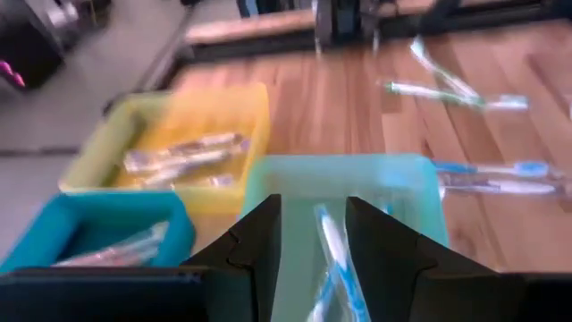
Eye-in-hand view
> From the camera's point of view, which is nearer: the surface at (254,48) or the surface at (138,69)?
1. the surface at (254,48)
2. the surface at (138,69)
1
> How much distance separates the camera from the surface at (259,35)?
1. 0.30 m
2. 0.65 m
2
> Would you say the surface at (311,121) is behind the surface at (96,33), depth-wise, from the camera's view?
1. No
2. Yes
1
